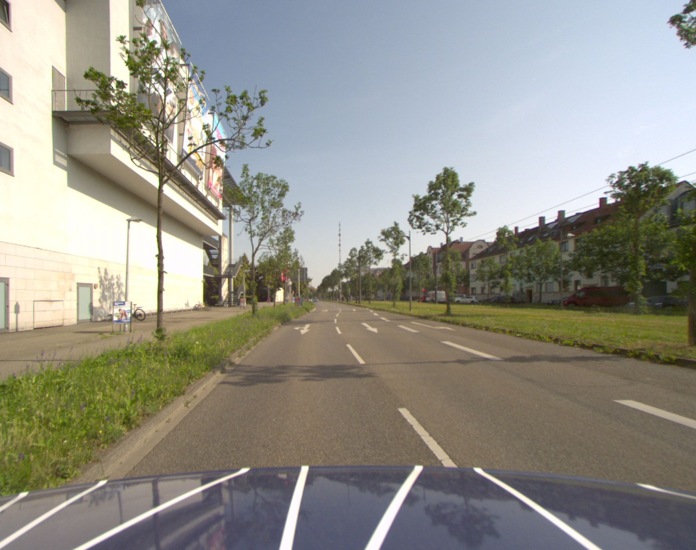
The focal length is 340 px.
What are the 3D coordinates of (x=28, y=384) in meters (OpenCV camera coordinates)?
(-5.01, 1.70, 4.55)

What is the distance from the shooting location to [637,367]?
7936 mm

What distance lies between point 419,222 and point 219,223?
78.8 feet

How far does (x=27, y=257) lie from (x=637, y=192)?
102ft

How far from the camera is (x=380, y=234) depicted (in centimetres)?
3392

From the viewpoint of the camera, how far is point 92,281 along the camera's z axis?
16.8m

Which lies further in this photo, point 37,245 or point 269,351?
point 37,245

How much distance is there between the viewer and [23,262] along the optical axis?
1244 centimetres

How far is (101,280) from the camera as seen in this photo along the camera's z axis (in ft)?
58.0

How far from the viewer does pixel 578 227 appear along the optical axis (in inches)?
2259

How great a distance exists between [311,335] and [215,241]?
114ft

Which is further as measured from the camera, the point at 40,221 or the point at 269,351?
the point at 40,221

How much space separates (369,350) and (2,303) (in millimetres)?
14163

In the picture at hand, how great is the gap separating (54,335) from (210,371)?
10.7 meters

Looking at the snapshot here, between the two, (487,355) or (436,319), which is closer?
(487,355)

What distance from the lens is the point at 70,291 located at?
1510 centimetres

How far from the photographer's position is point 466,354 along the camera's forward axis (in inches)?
374

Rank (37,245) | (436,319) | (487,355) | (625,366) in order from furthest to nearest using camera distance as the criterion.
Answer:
(436,319), (37,245), (487,355), (625,366)

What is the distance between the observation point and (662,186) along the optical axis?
21.7 m

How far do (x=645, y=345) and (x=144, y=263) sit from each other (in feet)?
86.1

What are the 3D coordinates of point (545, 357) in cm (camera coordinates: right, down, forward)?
(490, 211, 909)

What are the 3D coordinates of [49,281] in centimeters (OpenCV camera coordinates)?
(-1373, 27, 1379)

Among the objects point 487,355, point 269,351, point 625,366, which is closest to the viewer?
point 625,366
